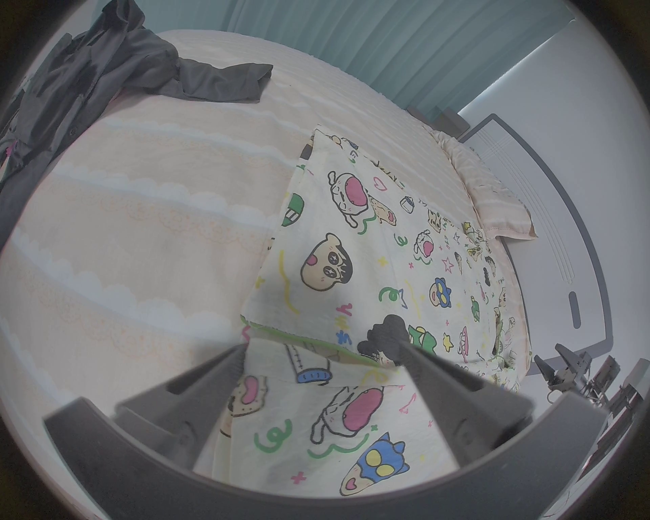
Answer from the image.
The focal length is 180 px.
Q: Camera distance of pixel 327,165? Roughly is fine. Reply in plain English.
A: 17 centimetres.
Q: Camera distance of pixel 365,307? Roughly is fine. Reply in plain English.
A: 12 centimetres.
Q: Camera distance of pixel 340,406? Roughly is fine. Reply in plain English.
A: 9 centimetres.
